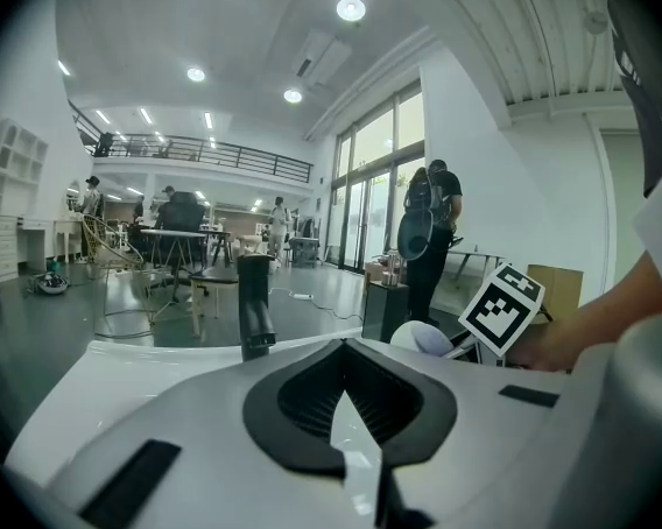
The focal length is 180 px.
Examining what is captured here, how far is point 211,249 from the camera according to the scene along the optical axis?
3798mm

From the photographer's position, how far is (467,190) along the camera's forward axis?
5.924ft

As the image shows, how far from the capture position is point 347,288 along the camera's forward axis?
2816 millimetres

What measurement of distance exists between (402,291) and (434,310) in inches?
83.19

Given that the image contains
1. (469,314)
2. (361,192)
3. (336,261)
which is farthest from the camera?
(336,261)

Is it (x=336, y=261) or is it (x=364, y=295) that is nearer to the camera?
(x=364, y=295)

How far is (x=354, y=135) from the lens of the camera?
443.8cm

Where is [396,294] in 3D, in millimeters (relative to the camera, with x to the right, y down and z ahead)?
(124, 57, 318)

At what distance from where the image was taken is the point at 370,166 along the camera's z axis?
147.38 inches

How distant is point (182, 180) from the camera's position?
4.05m

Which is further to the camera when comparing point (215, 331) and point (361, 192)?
point (361, 192)

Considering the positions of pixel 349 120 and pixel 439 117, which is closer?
pixel 439 117

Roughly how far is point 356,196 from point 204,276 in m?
4.16

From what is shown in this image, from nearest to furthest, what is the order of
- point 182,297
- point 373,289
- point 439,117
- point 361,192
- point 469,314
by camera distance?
point 469,314, point 373,289, point 182,297, point 439,117, point 361,192

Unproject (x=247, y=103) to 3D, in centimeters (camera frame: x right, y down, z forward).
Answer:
(-261.8, -488.7, 390.6)

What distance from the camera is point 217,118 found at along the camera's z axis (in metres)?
3.99

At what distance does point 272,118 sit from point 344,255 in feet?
16.73

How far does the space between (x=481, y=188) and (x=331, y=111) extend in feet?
15.41

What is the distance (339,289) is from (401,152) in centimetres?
292.0

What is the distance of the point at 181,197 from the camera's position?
1628 mm

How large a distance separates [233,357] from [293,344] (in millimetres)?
112

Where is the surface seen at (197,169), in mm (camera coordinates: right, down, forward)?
(-3889, -2689, 4019)

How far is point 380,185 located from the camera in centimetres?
364.0
